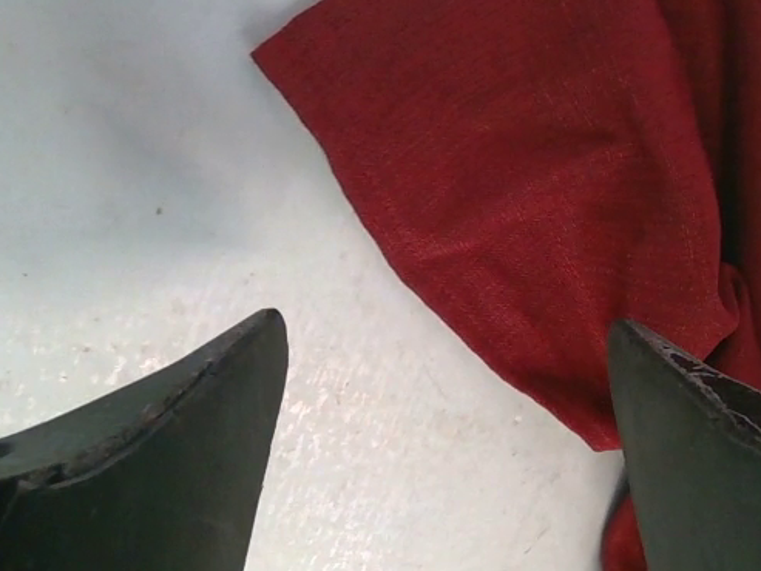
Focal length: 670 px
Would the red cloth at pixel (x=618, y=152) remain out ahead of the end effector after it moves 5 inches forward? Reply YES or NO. NO.
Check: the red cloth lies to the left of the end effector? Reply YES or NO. NO.
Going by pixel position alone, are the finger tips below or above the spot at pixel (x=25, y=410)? Above.
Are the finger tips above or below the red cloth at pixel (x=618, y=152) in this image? Below.
